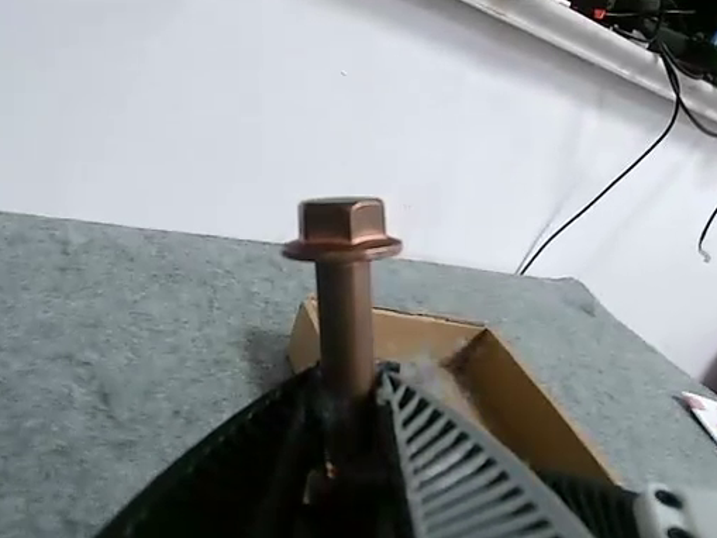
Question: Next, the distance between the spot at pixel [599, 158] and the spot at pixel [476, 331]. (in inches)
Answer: 14.0

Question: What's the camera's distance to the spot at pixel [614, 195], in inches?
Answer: 30.1

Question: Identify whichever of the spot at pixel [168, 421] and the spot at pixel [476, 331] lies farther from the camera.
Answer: spot at pixel [476, 331]

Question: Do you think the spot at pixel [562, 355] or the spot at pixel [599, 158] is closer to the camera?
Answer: spot at pixel [562, 355]

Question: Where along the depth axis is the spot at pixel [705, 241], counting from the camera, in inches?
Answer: 36.8

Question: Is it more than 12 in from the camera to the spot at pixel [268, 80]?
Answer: yes

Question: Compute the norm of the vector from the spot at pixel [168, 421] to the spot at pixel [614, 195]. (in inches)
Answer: 24.5

